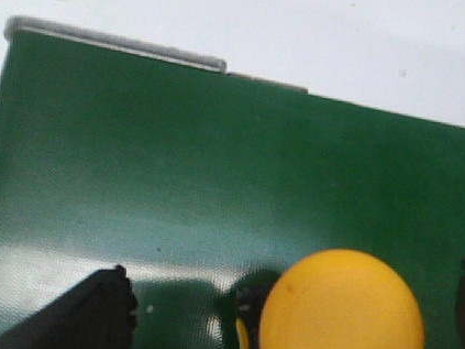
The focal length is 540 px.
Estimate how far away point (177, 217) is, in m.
0.194
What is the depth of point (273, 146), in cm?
20.5
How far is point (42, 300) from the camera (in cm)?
18.0
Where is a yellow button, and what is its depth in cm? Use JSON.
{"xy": [341, 327], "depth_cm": 12.4}
